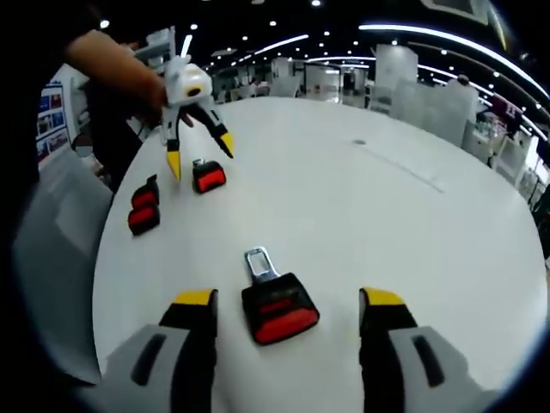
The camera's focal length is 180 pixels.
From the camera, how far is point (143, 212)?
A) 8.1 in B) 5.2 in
A) 8.1 in

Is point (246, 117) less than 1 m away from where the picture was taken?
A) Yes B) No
A) Yes

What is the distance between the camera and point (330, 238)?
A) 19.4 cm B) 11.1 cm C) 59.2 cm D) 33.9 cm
A) 19.4 cm

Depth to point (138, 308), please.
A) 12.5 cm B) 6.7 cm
A) 12.5 cm

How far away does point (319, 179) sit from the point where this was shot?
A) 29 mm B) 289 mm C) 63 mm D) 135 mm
B) 289 mm

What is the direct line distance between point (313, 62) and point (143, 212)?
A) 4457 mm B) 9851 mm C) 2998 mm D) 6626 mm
D) 6626 mm

